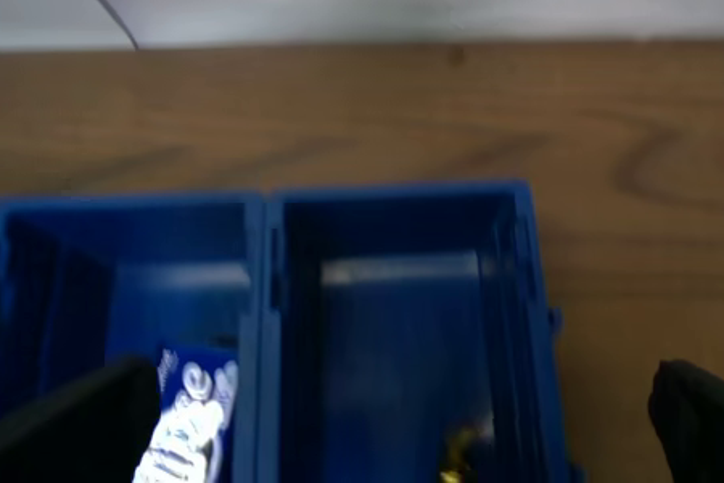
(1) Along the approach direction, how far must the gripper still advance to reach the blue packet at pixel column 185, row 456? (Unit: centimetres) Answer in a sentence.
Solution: The approach depth from the fingertips to the blue packet at pixel column 185, row 456 is about 4.5 centimetres.
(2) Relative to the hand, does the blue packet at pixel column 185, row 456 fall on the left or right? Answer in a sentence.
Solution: Relative to the gripper, the blue packet at pixel column 185, row 456 is on the left.
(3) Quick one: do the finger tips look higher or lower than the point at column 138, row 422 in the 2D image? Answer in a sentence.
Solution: In the 2D image, the finger tips appear higher than the point at column 138, row 422.
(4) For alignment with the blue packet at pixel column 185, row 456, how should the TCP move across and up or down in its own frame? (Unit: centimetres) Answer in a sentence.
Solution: The alignment correction needed for the blue packet at pixel column 185, row 456 in the gripper's own frame is 8.1 centimetres left and 9.5 centimetres down.
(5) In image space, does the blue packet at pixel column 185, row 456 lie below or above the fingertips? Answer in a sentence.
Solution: In the camera image, the blue packet at pixel column 185, row 456 is below the fingertips.
